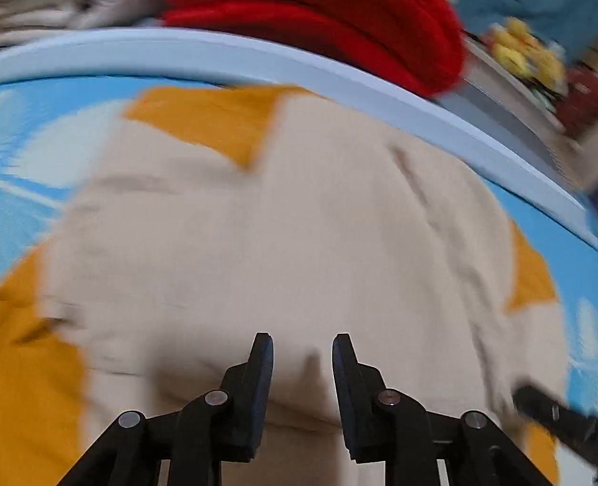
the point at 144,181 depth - 0.22 m.
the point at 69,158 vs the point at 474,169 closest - The point at 69,158.
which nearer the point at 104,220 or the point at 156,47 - The point at 104,220.
